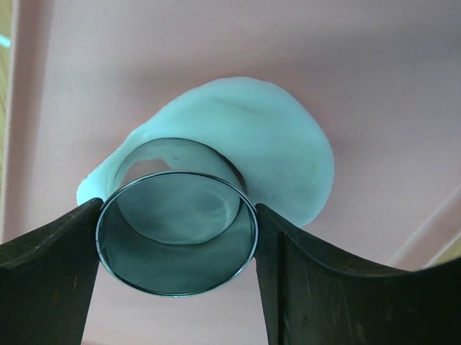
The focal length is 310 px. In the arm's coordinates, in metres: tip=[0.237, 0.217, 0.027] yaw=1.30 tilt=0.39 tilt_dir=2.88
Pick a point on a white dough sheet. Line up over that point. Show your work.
White dough sheet: at (238, 114)
Going straight down, the gripper lands at: (178, 197)
Gap right in the picture ≈ 0.028 m
Gap up in the picture ≈ 0.043 m
Picture right, in the arm's axes = (cos(yaw), sin(yaw)) = (cos(1.30), sin(1.30)) = (0.267, 0.964)
Picture up, in the arm's axes = (-sin(yaw), cos(yaw)) = (-0.964, 0.267)
Move = gap right × picture right + gap up × picture up = 0.028 × (0.267, 0.964) + 0.043 × (-0.964, 0.267) = (-0.034, 0.038) m
Target = tip + move = (0.237, 0.217) + (-0.034, 0.038) = (0.203, 0.255) m
Distance to move = √((-0.034)² + 0.038²) = 0.051 m
Lined up before the move (within 0.02 m)? 0.051 ≥ 0.02, so no
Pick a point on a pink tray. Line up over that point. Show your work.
Pink tray: at (382, 62)
Going straight down, the gripper lands at: (178, 197)
Gap right in the picture ≈ 0.087 m
Gap up in the picture ≈ 0.065 m
Picture right, in the arm's axes = (cos(yaw), sin(yaw)) = (cos(1.30), sin(1.30)) = (0.267, 0.964)
Picture up, in the arm's axes = (-sin(yaw), cos(yaw)) = (-0.964, 0.267)
Move = gap right × picture right + gap up × picture up = 0.087 × (0.267, 0.964) + 0.065 × (-0.964, 0.267) = (-0.039, 0.101) m
Target = tip + move = (0.237, 0.217) + (-0.039, 0.101) = (0.198, 0.318) m
Distance to move = √((-0.039)² + 0.101²) = 0.108 m
Lined up before the move (within 0.02 m)? 0.108 ≥ 0.02, so no
